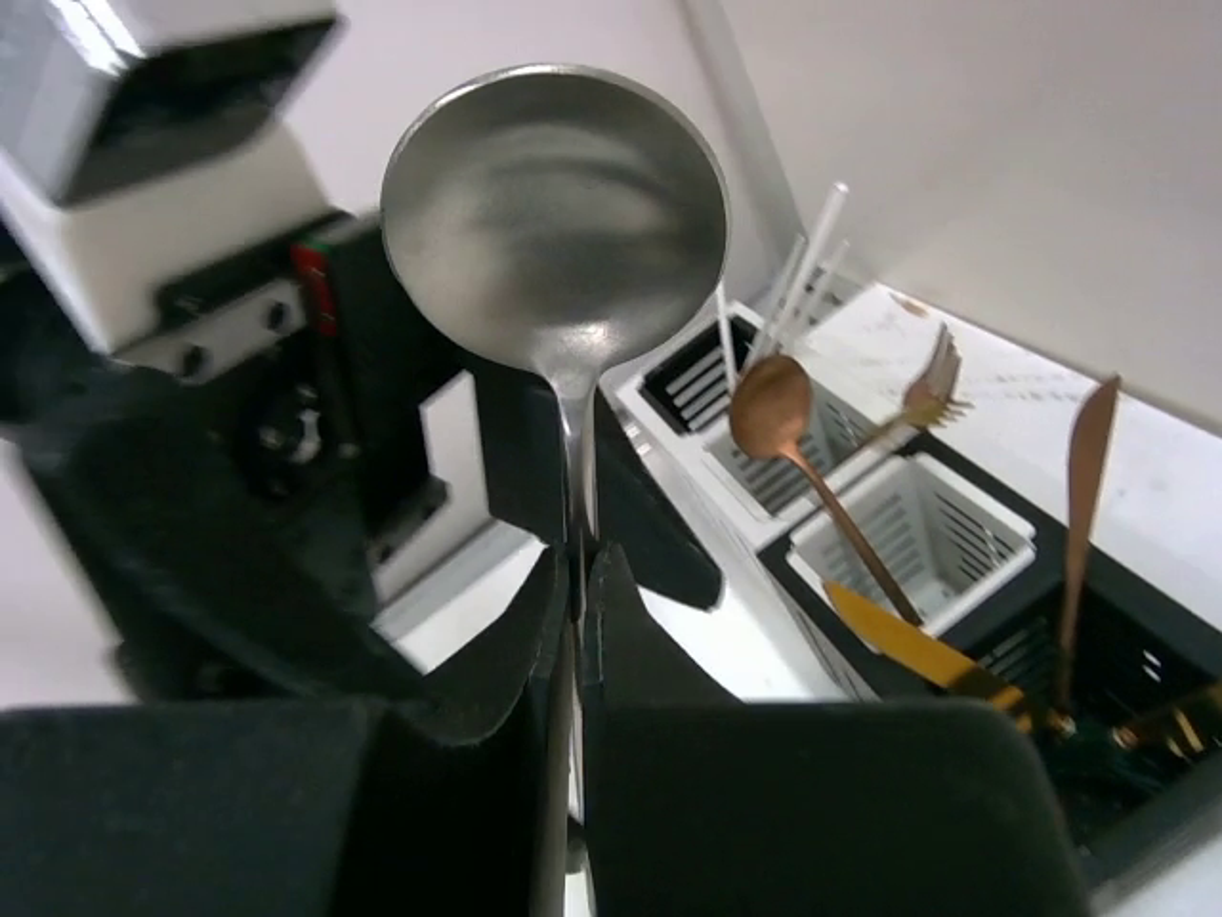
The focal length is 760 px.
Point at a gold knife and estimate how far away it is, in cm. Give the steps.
Pixel: (923, 654)
Endpoints: (833, 603), (1035, 718)
Apparent span = sqrt((1035 - 833)**2 + (718 - 603)**2) = 232 px
Real span ~ 9.6 cm
Depth = focal length * real span / apparent span = 760 * 9.6 / 232 = 31.4 cm
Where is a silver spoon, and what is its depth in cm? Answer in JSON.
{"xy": [558, 220], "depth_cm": 11.9}
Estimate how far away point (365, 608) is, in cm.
19.1
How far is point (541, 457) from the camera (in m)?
0.20
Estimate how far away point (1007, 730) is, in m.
0.03
